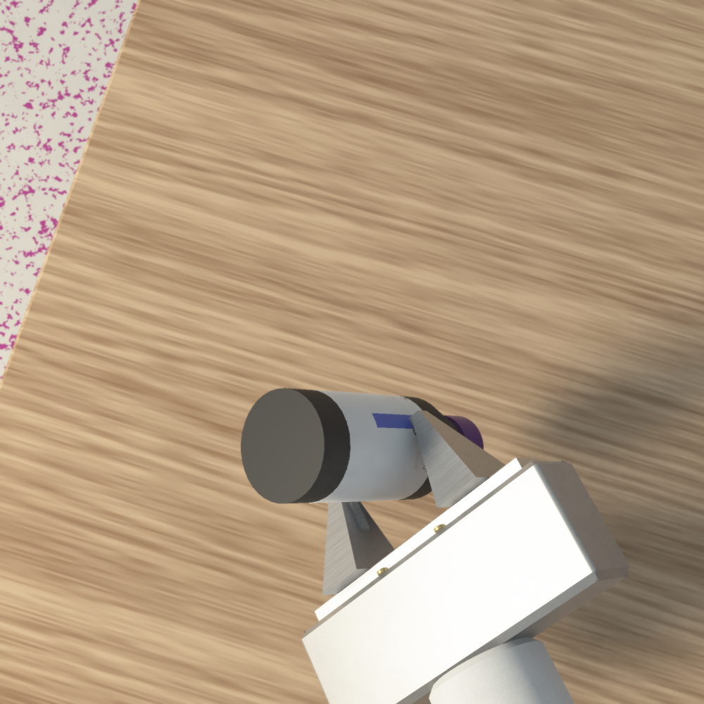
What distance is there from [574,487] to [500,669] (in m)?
0.07

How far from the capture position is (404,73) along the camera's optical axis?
0.64 metres

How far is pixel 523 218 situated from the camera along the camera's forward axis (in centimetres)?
62.5

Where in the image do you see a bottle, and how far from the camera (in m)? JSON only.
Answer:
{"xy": [338, 446], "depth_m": 0.469}

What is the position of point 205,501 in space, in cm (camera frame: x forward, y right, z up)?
(59.7, -7.1, -7.2)

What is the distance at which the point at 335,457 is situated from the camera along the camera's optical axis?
1.534 ft

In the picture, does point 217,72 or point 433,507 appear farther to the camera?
point 217,72

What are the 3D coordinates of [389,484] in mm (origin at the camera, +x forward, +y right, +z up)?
(500, 15, -53)

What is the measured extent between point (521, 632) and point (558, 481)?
5.8cm

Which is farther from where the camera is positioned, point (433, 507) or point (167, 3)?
point (167, 3)

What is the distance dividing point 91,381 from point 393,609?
0.20 meters

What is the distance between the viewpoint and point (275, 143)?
630mm

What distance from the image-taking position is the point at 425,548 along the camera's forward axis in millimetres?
483

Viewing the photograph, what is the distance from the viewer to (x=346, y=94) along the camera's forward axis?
2.084 feet

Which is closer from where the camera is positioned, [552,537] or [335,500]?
[552,537]

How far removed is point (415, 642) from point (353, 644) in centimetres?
3.2

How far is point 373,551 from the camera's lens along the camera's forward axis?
0.52 metres

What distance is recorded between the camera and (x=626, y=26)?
644 mm
